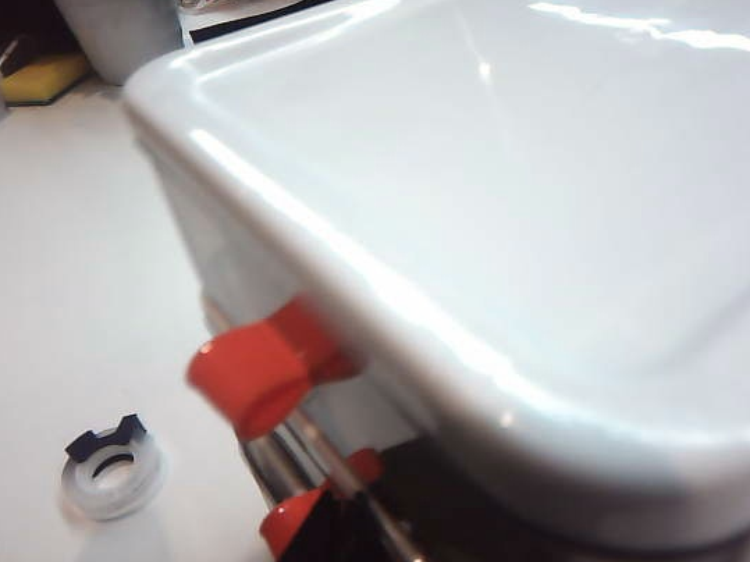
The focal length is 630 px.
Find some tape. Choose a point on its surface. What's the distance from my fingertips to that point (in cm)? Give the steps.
Where the fingertips would meet: at (345, 518), depth ≈ 9.6 cm
Tape: at (113, 475), depth ≈ 35.2 cm
Forward = object depth - fingertip depth = 35.2 - 9.6 = 25.6 cm
Right of the fingertips ≈ -15.2 cm
Down from the fingertips ≈ 7.5 cm
Straight-line distance = sqrt(forward^2 + right^2 + down^2) = sqrt(25.6^2 + (-15.2)^2 + 7.5^2) = 30.7 cm
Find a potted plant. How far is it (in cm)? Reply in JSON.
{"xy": [120, 17], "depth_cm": 78.4}
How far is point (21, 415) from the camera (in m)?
0.396
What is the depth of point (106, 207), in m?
0.593
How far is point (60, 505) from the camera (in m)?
0.341
